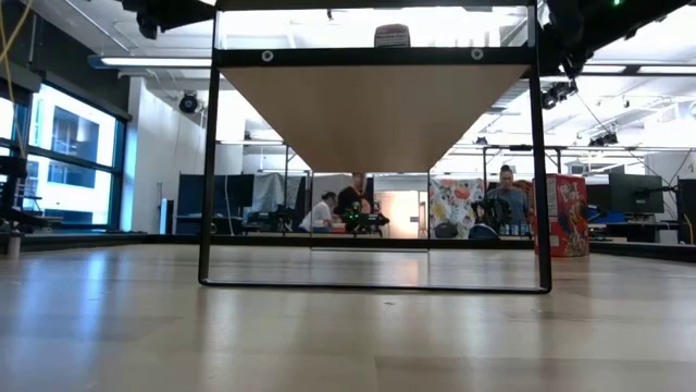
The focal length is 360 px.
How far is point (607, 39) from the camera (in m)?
0.391
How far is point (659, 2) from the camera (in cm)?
35.7
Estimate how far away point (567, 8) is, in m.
0.339
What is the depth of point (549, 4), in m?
0.346
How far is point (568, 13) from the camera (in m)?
0.338
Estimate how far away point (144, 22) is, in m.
0.449
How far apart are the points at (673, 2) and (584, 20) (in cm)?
11.0
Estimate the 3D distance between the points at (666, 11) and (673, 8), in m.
0.007
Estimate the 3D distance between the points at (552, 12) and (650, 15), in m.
0.117
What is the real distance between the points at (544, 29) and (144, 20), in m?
0.484
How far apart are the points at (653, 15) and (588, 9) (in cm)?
6.0
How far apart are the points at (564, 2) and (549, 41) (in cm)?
5.9
